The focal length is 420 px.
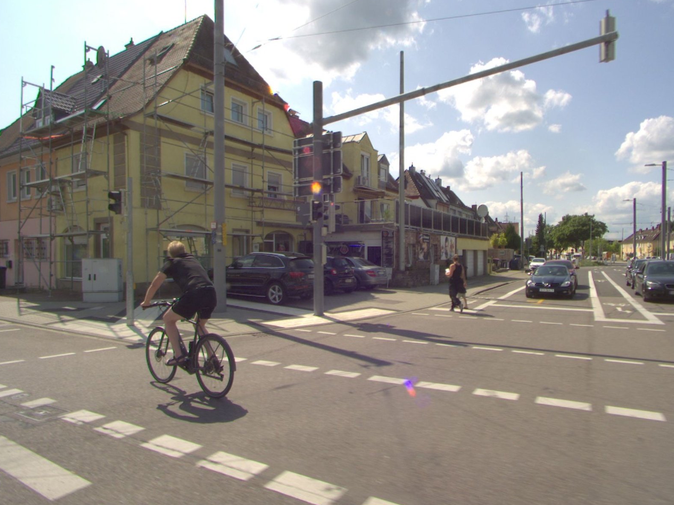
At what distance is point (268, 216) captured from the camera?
69.4ft

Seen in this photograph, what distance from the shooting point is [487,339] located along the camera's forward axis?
8389 millimetres

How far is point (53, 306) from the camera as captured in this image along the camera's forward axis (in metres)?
13.4

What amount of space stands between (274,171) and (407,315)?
12.2 m

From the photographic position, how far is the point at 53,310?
1260 cm

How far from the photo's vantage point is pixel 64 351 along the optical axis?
756 centimetres

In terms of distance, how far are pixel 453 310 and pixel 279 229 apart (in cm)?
1148

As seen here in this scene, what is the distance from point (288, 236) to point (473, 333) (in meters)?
19.7

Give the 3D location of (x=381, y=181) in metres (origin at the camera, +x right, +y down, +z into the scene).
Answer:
(3.05, -4.65, 28.38)

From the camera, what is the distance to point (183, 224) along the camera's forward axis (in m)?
17.4

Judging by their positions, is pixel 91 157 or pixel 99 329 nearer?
pixel 99 329

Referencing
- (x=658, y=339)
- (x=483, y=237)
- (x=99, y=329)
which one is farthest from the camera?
(x=483, y=237)

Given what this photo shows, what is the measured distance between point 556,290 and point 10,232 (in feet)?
84.7

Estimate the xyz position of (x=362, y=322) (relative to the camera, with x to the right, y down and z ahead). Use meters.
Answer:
(0.69, 1.77, 10.91)

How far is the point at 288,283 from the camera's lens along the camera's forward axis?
1350 cm

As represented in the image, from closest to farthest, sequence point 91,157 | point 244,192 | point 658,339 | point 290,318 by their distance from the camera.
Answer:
point 658,339 → point 290,318 → point 91,157 → point 244,192

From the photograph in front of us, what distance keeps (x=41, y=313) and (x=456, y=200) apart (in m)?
55.7

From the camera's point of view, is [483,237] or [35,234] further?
[483,237]

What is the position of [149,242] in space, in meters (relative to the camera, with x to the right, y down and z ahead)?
(-7.01, -0.35, 16.06)

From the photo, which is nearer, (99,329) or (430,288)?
(99,329)

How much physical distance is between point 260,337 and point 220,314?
433cm

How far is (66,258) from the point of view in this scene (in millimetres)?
18909

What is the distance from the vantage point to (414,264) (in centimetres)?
2301
